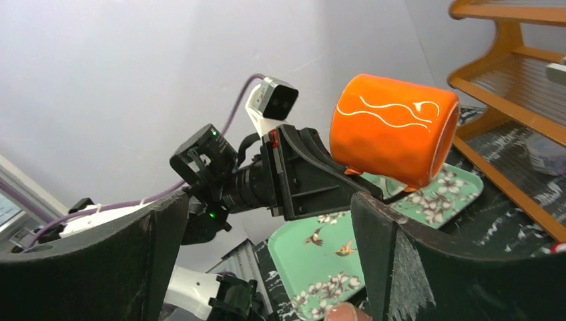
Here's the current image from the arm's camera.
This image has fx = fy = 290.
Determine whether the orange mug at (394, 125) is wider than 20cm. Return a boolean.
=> false
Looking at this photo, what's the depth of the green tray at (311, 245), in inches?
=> 27.1in or so.
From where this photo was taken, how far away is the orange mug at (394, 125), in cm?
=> Close to 22.3cm.
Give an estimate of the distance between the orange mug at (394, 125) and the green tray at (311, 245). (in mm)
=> About 518mm apart.
